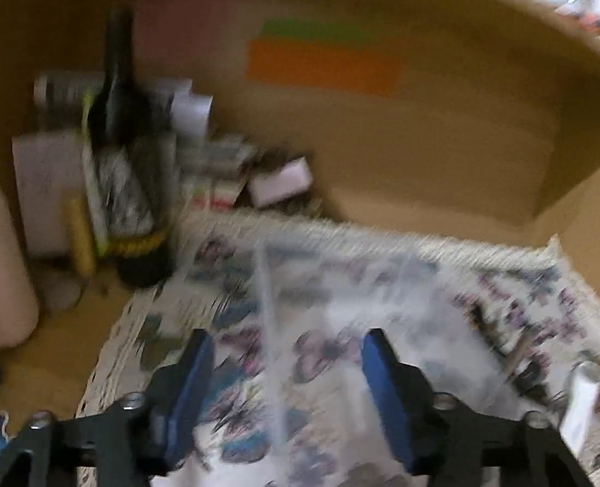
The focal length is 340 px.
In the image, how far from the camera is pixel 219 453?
7.57 inches

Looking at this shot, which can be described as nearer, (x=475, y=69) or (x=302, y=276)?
(x=302, y=276)

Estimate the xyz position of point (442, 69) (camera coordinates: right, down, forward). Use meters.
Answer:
(0.204, -0.247, 0.399)

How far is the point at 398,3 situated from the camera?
323 mm

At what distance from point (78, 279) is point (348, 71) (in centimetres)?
43.4

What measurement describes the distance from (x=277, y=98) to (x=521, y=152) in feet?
1.33

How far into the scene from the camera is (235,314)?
1.030ft

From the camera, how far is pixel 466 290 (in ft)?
1.30

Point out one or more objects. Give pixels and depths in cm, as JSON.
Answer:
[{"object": "bottle", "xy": [125, 145], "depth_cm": 26.2}]

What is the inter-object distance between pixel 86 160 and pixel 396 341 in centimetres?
37.1

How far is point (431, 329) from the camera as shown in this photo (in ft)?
1.08

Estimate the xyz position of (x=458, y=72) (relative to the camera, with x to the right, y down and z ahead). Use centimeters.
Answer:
(22.9, -24.6, 39.8)

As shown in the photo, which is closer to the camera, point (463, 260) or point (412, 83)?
point (412, 83)

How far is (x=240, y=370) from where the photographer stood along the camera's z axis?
10.18 inches

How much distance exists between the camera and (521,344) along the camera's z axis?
0.28 metres

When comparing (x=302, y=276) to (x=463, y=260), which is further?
(x=463, y=260)

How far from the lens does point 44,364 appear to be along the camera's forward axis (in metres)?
0.23

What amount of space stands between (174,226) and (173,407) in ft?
1.08
